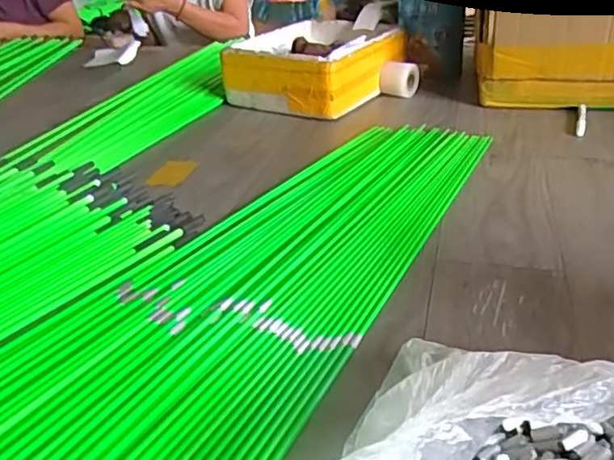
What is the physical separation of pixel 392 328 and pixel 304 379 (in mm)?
94

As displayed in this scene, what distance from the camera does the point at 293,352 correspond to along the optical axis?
0.505m

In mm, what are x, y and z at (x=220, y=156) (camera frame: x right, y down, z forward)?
(-123, -105, 897)

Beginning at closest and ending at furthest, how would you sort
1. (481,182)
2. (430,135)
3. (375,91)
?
(481,182), (430,135), (375,91)

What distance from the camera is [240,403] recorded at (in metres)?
0.458

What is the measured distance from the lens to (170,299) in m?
0.561

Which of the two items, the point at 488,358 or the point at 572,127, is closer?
the point at 488,358

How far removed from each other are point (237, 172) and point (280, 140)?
0.405ft

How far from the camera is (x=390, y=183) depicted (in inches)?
29.91

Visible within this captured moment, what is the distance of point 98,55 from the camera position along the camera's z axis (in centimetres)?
148.7

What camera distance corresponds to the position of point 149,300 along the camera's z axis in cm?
56.6

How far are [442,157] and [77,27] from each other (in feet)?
5.180

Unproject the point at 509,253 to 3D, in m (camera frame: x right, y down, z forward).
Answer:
(0.203, 0.023, 0.628)

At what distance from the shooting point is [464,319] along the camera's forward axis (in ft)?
1.766

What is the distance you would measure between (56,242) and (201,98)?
1.678ft

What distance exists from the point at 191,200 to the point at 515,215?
0.381m

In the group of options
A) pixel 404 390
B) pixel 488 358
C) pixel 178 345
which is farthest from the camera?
pixel 178 345

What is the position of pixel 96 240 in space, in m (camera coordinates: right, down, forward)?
(-0.228, 0.012, 0.678)

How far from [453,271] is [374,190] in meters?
0.174

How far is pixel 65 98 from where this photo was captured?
128.3 centimetres

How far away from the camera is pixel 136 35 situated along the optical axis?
1.731 meters

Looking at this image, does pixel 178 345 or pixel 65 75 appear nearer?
pixel 178 345
